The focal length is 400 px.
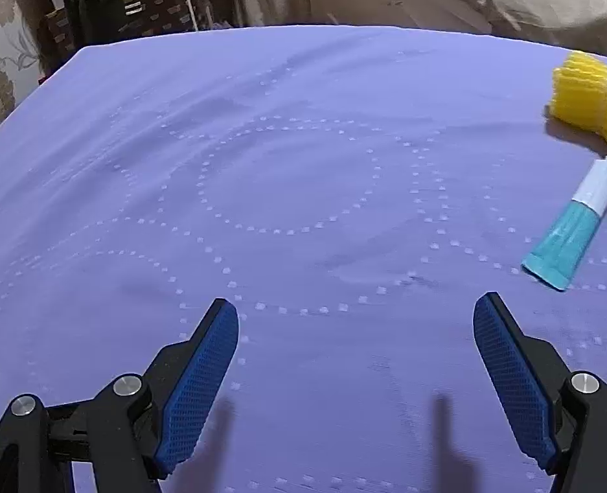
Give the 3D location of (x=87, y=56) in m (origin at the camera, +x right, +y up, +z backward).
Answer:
(-0.290, 0.233, -0.418)

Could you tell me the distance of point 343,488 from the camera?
0.386 feet

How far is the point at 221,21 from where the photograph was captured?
1.582 m

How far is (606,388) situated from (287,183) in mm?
179

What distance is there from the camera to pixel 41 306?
0.183 m

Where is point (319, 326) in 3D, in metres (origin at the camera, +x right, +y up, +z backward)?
(0.006, -0.033, -0.159)

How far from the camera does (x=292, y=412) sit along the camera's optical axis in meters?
0.138

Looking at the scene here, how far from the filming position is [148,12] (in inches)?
32.47

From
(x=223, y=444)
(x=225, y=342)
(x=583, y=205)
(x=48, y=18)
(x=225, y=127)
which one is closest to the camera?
(x=225, y=342)

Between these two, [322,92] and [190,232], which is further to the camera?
[322,92]

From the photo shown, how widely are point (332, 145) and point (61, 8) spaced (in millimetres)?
991

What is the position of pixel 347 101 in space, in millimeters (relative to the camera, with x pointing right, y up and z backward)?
(29, 98, -256)

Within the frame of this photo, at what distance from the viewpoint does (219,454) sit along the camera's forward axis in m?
0.131

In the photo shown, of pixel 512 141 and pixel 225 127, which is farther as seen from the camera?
pixel 225 127

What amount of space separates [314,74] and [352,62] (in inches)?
1.37

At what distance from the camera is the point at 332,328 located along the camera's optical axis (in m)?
0.157

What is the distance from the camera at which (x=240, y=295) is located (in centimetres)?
17.3

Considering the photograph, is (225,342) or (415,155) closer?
(225,342)

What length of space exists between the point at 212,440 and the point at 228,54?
1.059 feet

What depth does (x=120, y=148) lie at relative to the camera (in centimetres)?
25.9

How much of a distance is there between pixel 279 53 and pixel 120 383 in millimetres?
312

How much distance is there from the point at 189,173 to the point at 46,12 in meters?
1.033

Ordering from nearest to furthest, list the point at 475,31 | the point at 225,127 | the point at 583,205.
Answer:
the point at 583,205 < the point at 225,127 < the point at 475,31
